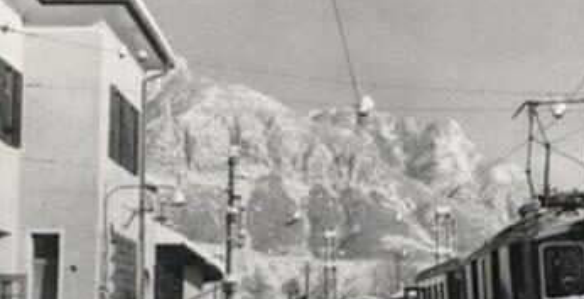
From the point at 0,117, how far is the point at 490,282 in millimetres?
11714

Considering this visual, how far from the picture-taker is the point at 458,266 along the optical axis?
26.5m

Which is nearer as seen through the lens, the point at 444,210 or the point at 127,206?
the point at 127,206

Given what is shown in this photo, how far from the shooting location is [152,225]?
129 ft

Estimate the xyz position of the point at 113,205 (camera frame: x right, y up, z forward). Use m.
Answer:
(-4.51, -1.41, 31.76)

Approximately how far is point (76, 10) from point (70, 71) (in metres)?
1.46

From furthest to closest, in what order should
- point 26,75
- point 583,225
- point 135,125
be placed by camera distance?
point 135,125
point 26,75
point 583,225

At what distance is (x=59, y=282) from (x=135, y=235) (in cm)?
608

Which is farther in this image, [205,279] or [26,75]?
[205,279]

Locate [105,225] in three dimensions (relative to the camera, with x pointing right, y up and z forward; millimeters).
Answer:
(-4531, -1844, 30432)

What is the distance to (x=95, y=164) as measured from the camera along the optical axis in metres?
29.9

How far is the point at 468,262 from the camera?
80.6 ft

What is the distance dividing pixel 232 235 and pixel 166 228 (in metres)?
2.34

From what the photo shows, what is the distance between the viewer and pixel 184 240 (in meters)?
43.9

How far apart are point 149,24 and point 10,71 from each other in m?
5.77

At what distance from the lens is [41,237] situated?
2974cm

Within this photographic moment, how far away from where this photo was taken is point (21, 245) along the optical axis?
29.2 metres

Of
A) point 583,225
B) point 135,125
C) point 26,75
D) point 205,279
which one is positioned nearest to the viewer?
point 583,225

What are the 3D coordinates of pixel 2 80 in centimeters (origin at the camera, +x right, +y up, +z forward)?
(-639, 153, 2760)

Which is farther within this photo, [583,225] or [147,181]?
[147,181]

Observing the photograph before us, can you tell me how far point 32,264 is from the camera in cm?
2942

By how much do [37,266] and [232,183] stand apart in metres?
15.5

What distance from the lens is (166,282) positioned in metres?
50.8
